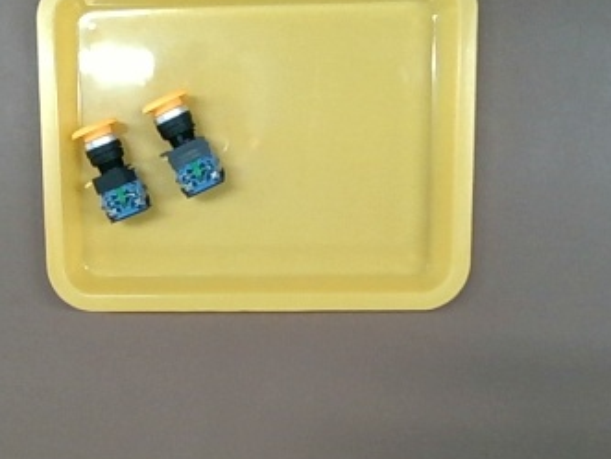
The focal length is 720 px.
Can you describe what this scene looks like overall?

A shallow yellow tray with rounded corners sits on a plain grey-brown surface. Two similar parts with orange caps, black middles and bluish ends lie side by side in its left half. The rest of the tray is empty, and a bright light reflects off its upper left area.

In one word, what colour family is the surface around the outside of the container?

Grey

Roughly how far is the yellow tray at (x=355, y=222) from the spot at pixel (x=10, y=423) in the actual scene in centimeters?

34.1

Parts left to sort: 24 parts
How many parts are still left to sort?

24 parts

What distance is the yellow tray at (x=355, y=222) from the camera at in centimeters?

59.4

Depth reading at the spot at pixel (x=10, y=423) in centimeters?

58.4

Camera distance of the spot at pixel (x=288, y=306) in centimeters?

57.2

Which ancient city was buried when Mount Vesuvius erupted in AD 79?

The Roman city of Pompeii was buried by the eruption.

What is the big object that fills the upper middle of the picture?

A yellow tray

